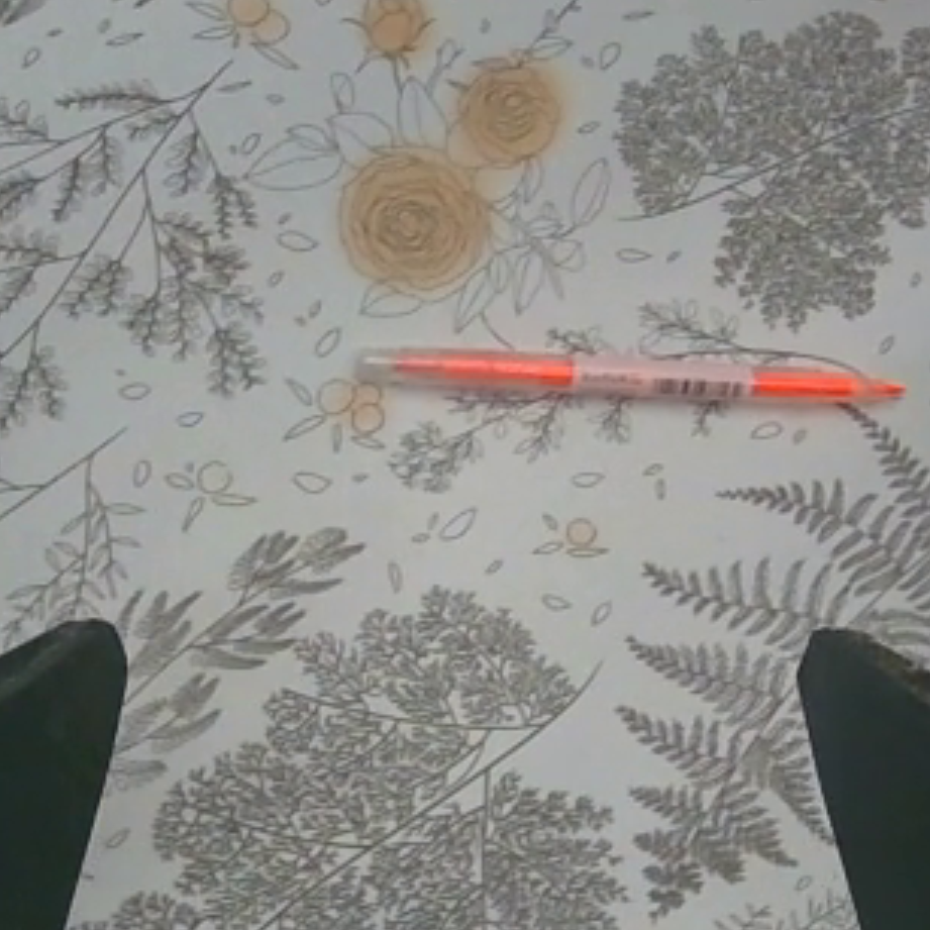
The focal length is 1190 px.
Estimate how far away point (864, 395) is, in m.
0.321
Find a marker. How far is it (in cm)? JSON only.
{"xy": [619, 377], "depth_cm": 30.7}
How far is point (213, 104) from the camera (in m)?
0.310
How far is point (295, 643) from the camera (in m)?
0.297
